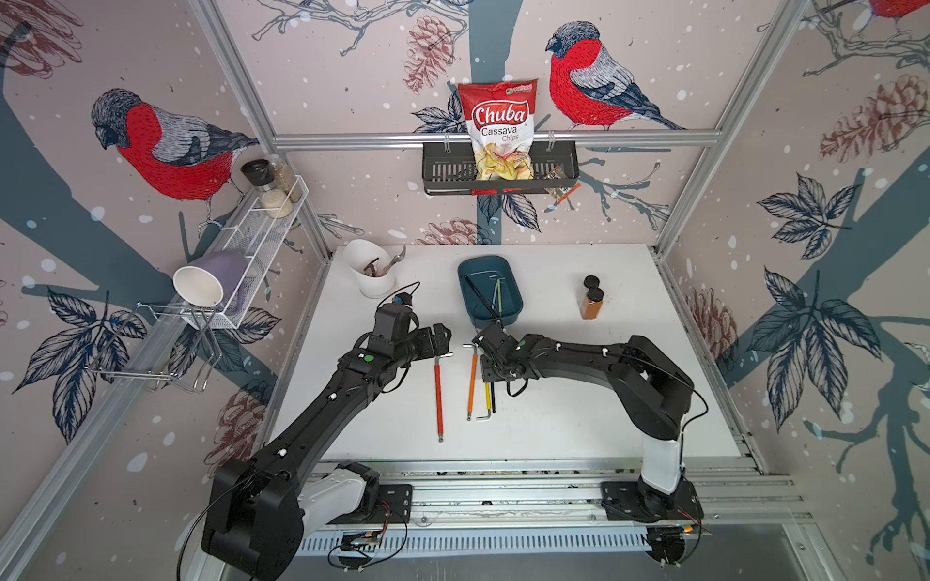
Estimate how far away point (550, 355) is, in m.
0.628
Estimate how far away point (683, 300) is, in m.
1.155
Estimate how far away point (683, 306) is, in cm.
114.3
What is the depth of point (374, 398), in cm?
58.3
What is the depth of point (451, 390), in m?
0.911
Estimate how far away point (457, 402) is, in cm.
89.0
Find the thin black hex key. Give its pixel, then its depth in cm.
(491, 312), 106.2 cm
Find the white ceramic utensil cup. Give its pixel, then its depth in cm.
(370, 262), 104.9 cm
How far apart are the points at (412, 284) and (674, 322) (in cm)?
81.7
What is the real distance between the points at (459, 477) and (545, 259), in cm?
71.9
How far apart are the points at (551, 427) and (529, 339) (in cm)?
29.2
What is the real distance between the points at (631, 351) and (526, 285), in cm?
60.7
